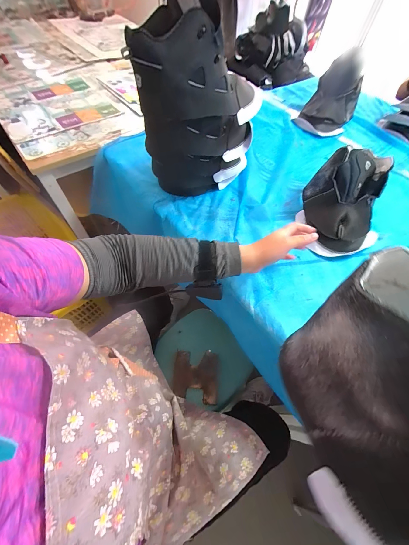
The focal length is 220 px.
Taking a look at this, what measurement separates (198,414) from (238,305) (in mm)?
336

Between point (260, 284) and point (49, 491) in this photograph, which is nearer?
point (49, 491)

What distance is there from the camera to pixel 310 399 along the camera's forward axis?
21.6 cm

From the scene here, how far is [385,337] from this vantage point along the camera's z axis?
6.61 inches

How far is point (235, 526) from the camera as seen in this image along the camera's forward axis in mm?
1080

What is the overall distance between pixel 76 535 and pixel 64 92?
117.9 centimetres

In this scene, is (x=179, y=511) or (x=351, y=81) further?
(x=351, y=81)

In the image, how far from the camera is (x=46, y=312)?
0.931 ft

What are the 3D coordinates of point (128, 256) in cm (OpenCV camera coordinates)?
(-12.5, -2.6, 36.9)

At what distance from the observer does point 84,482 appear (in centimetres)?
20.0

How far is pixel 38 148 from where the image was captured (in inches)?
27.19

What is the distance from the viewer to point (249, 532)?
1043mm

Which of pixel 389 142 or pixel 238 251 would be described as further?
pixel 389 142

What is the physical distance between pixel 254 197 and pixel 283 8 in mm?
1836

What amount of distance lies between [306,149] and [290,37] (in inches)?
65.37

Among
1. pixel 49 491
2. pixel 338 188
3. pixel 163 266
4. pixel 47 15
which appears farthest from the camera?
pixel 47 15

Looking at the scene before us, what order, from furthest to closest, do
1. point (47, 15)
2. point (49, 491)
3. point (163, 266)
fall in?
1. point (47, 15)
2. point (163, 266)
3. point (49, 491)

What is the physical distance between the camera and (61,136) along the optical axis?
2.351 feet

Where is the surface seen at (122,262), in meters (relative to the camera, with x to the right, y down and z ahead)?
(-0.132, -0.016, 0.363)

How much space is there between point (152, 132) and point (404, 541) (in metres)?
0.653

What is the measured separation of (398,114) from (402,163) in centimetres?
24.6

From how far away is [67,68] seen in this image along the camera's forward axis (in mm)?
939

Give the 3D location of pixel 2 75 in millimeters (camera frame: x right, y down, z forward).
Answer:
(-794, -776, 882)
